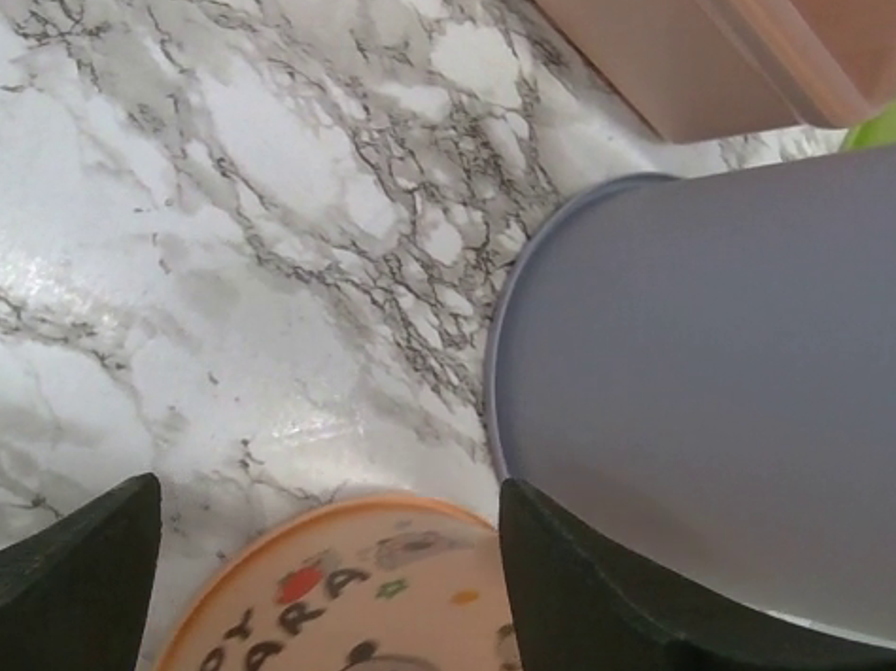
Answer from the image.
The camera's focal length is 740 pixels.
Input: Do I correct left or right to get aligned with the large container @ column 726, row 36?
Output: right
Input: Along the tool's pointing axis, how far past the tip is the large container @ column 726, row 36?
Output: about 0.260 metres
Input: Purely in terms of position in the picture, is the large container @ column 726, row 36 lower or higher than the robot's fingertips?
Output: higher
